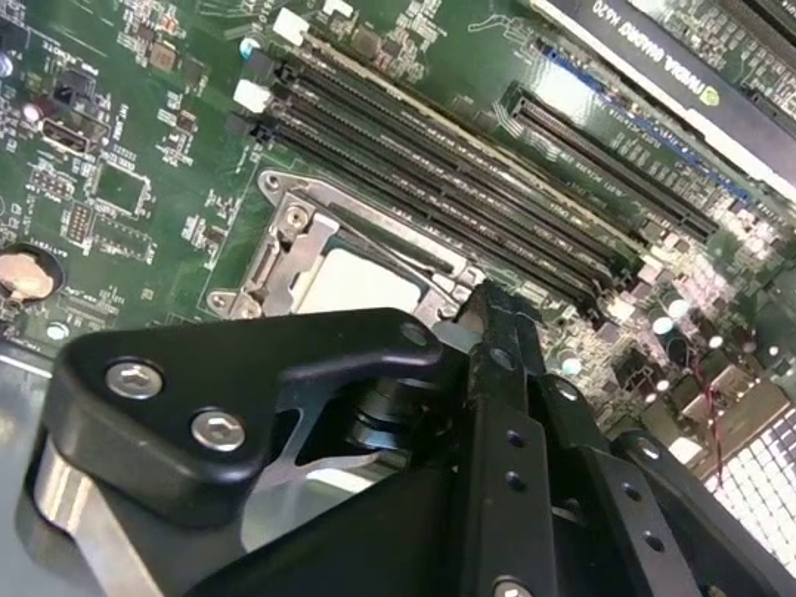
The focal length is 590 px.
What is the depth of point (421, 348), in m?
0.11
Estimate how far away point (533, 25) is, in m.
0.18
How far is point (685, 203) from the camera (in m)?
0.21
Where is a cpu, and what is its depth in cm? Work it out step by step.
Pixel: (356, 280)
Edges: (297, 280), (409, 280)
Size in the image = 409 - 297 = 112 px
True size: about 4.3 cm
Distance = focal length * true size / size in the image = 590 * 4.3 / 112 = 22.7 cm
